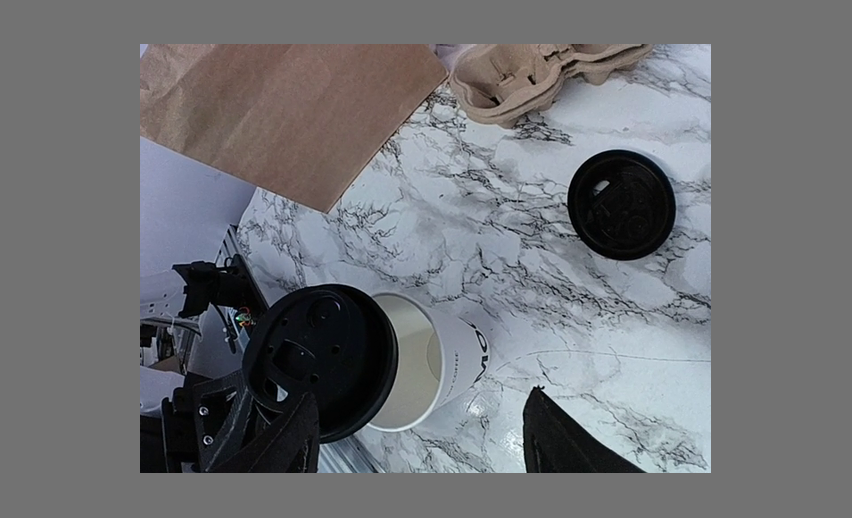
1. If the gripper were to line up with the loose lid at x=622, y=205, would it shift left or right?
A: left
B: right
B
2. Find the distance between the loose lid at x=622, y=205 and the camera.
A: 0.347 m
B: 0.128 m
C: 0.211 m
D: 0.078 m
C
